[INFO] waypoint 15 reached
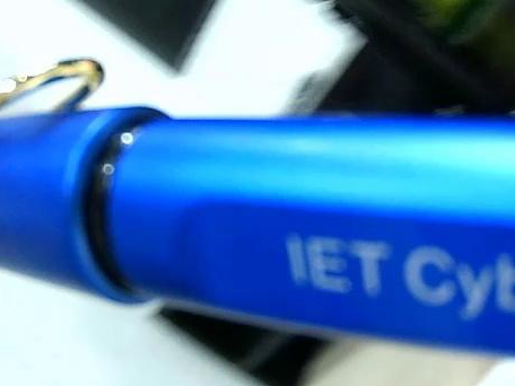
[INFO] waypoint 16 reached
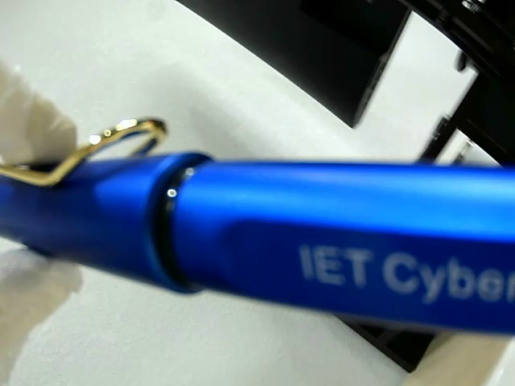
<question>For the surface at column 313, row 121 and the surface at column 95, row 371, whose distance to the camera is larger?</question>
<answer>the surface at column 313, row 121</answer>
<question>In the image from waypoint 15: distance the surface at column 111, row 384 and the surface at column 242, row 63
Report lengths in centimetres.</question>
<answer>30 centimeters</answer>
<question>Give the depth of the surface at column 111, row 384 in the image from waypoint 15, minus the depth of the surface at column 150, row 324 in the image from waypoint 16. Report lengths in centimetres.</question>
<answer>6 centimeters</answer>
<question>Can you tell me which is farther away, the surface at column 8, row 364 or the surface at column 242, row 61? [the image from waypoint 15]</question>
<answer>the surface at column 242, row 61</answer>
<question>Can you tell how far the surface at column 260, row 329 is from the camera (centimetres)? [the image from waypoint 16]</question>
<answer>39 centimeters</answer>
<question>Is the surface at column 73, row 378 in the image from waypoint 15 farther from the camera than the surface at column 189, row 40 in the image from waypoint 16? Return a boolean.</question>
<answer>false</answer>
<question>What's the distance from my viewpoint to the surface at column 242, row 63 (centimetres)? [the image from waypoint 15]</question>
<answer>59 centimeters</answer>
